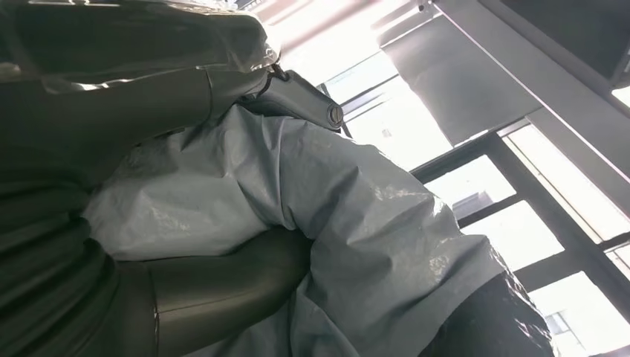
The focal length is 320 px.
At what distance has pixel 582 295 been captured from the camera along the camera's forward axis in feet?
7.284

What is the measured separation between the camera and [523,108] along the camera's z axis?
110.75 inches

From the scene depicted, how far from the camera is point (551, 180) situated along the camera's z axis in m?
2.501

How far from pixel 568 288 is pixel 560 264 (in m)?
0.167

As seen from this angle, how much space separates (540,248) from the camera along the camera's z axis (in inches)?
94.53

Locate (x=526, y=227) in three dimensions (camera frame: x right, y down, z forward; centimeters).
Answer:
(165.5, 40.1, 249.5)

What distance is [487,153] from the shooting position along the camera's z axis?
2.828m

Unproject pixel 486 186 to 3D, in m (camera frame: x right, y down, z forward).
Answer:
(1.455, 0.087, 2.719)

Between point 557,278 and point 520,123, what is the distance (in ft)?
4.271

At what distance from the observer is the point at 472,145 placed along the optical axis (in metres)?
2.887

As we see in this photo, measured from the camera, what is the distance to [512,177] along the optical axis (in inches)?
103.64

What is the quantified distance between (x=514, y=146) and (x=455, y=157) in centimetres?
47.6

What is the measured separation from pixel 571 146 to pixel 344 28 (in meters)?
2.859

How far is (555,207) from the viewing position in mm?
2397

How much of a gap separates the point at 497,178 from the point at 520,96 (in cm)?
83.2

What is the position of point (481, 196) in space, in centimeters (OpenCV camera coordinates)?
(140.8, 17.5, 271.4)

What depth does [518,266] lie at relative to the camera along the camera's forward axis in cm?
244.2
